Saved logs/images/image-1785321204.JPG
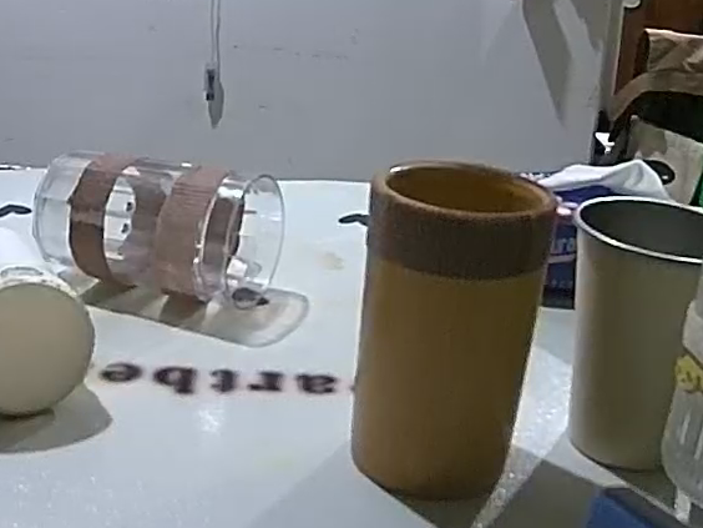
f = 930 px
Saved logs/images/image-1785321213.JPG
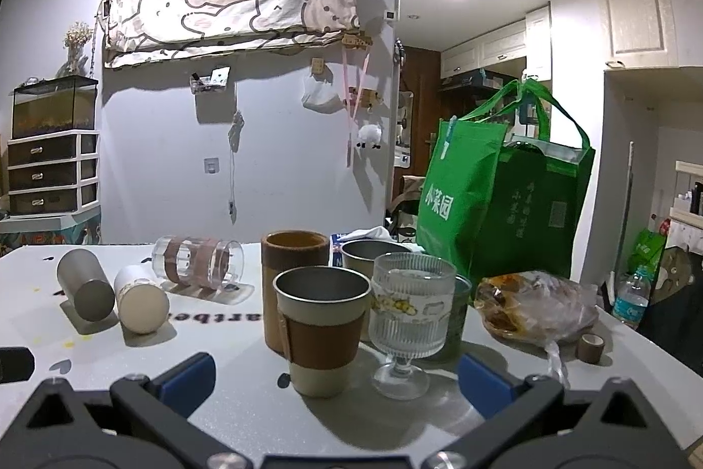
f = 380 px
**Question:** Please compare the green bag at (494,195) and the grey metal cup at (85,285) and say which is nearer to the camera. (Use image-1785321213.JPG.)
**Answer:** Looking at the green bag at (494,195) and the grey metal cup at (85,285), what sits nearer the lens is the grey metal cup.

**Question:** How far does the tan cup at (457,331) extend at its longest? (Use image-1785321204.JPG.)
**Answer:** At full length, the tan cup at (457,331) measures close to 13.9 centimeters.

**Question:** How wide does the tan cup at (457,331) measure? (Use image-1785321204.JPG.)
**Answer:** Width-wise, the tan cup at (457,331) comes in at 6.8 centimeters.

